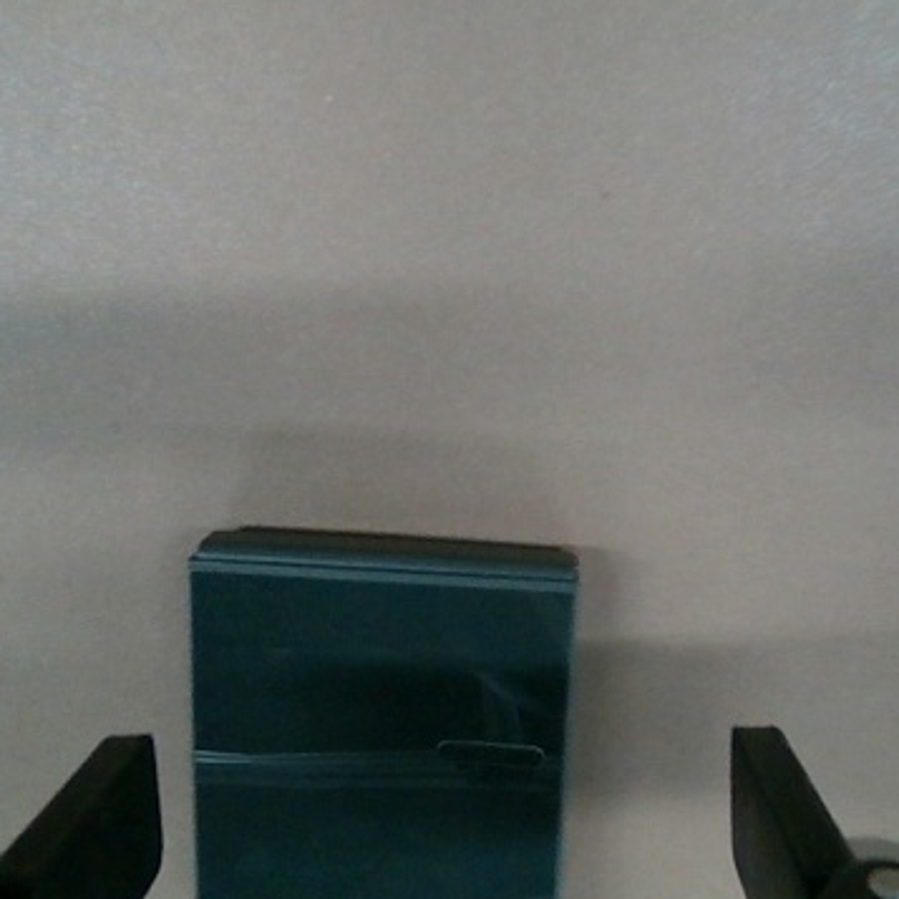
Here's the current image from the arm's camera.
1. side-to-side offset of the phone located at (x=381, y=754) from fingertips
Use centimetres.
left by 1.3 cm
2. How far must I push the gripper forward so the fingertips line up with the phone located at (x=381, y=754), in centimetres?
roughly 1.4 cm
